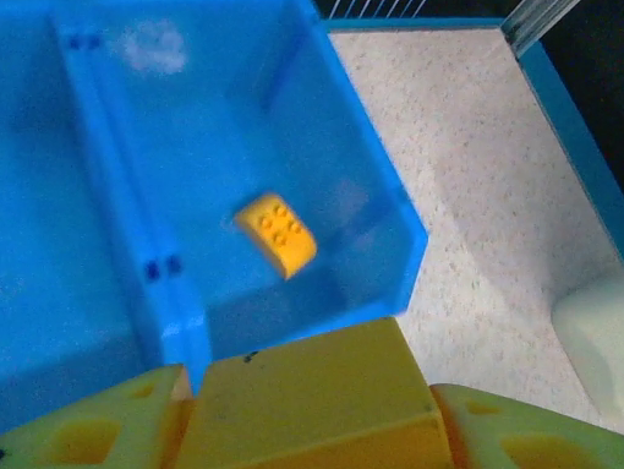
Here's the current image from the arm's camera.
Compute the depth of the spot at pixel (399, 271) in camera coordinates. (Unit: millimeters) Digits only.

304

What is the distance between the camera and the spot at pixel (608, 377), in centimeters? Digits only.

40.2

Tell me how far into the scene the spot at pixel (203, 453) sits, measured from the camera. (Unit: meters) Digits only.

0.067

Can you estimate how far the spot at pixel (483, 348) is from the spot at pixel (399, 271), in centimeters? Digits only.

15.6

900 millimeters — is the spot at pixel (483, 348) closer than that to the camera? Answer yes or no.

yes

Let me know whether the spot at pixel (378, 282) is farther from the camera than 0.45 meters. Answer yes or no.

no

